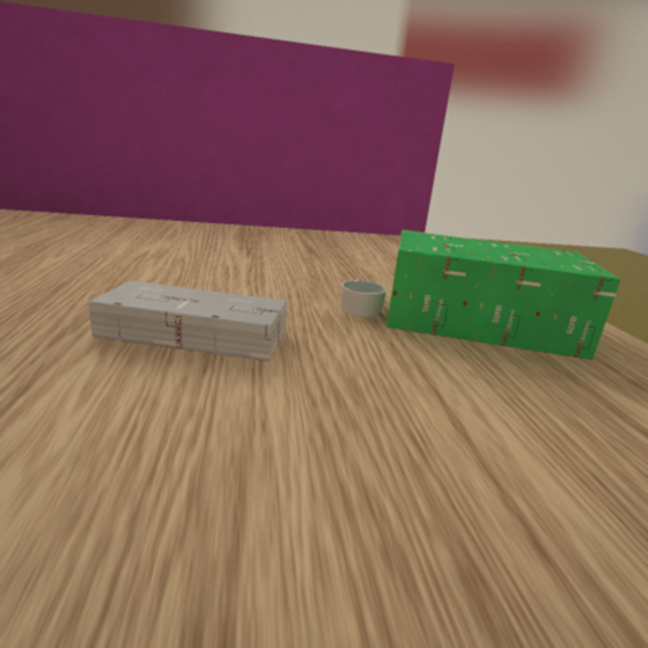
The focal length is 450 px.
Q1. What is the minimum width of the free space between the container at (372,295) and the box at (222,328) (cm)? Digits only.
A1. 7.0

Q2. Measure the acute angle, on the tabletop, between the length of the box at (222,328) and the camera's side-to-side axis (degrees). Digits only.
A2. 7

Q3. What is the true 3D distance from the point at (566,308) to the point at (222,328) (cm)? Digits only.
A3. 24.8

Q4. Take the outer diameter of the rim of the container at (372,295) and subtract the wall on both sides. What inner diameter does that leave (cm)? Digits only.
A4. 3.7

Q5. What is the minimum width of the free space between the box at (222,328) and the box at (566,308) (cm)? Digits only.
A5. 8.4

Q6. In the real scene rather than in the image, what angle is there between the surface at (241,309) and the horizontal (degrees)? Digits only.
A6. 0

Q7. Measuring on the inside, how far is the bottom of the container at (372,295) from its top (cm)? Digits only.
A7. 1.6

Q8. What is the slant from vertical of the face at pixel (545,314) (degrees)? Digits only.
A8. 0

